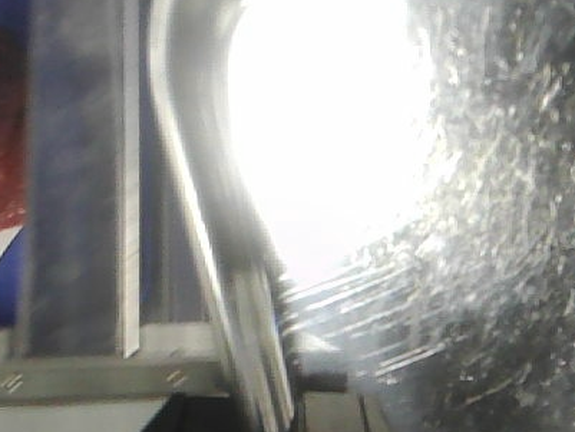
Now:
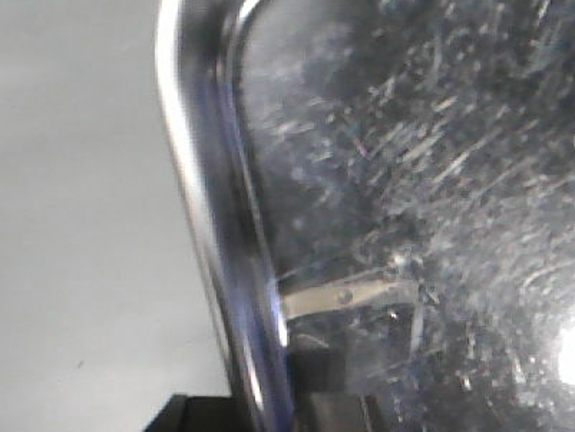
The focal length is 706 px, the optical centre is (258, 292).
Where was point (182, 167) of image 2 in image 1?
[181, 174]
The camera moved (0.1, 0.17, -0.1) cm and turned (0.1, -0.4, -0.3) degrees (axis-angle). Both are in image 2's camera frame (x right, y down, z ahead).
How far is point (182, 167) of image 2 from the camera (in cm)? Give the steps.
Same point in image 1: (181, 174)
Lens distortion: small
With the camera's turn undone = (181, 174) rotated by (-0.1, 0.4, 0.3) degrees = (187, 175)
Disparity in y = 175 - 167 = 8 px, too small to triangulate
Depth by eye: about 13.5 cm
